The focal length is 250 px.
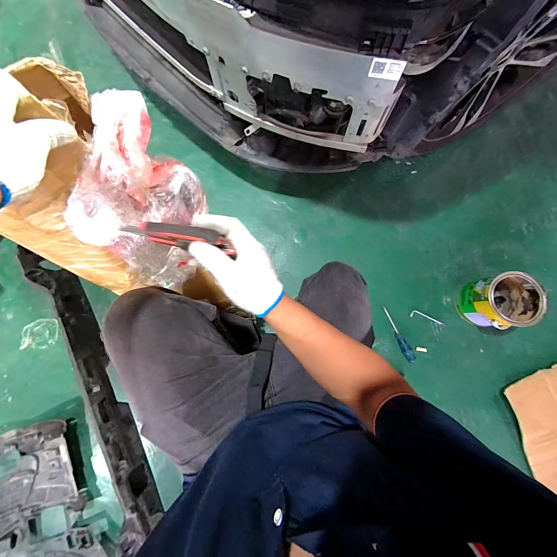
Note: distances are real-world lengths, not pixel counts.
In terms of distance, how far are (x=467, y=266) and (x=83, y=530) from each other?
154.2 centimetres

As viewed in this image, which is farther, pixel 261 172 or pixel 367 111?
pixel 261 172

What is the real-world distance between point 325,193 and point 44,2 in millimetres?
1608

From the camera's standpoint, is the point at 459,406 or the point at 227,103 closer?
the point at 227,103

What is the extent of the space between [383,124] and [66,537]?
151.9cm

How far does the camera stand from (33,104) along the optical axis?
263mm

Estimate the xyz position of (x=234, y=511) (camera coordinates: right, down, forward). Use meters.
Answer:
(-0.043, 0.225, 0.236)

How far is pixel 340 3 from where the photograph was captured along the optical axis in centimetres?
39.2

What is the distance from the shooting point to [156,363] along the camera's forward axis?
37.7 cm

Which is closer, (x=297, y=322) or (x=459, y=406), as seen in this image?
(x=297, y=322)

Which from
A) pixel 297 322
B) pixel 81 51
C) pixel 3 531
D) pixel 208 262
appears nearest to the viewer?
pixel 208 262

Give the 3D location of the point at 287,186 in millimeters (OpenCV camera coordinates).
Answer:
(33, -352, 944)

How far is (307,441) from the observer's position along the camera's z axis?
31.7 cm

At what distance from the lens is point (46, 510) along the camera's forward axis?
0.790 m

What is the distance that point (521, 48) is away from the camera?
65.6cm

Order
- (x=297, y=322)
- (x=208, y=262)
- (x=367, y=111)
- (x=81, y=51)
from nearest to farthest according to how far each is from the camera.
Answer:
(x=208, y=262)
(x=297, y=322)
(x=367, y=111)
(x=81, y=51)

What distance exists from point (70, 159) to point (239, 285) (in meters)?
0.263

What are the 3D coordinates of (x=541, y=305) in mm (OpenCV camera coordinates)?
(735, 77, 679)

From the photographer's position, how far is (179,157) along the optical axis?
1.035m

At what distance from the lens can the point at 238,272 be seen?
1.086ft

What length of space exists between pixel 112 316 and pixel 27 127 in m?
0.245

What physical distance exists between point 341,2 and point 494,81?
2.165 ft

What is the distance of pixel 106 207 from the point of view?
364mm
